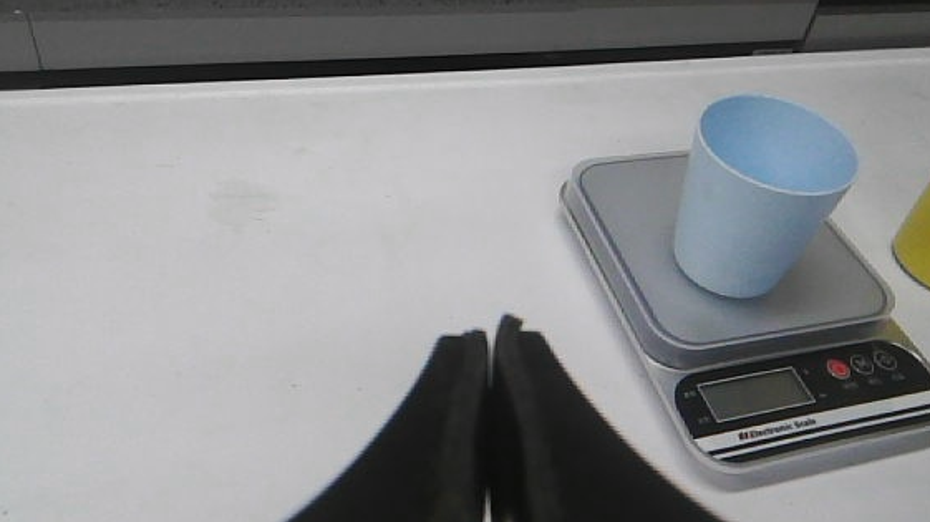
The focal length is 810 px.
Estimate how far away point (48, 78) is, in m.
0.553
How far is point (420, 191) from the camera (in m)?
0.509
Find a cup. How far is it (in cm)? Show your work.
Position in the image: (770, 169)
Edges: (728, 295), (792, 103)
Apparent span = sqrt((792 - 728)^2 + (295 - 103)^2) = 202 px
Real span: about 10.1 cm
Depth = focal length * real span / apparent span = 810 * 10.1 / 202 = 40.5 cm
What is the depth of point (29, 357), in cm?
38.7
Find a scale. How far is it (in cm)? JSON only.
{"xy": [798, 375], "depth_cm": 40.2}
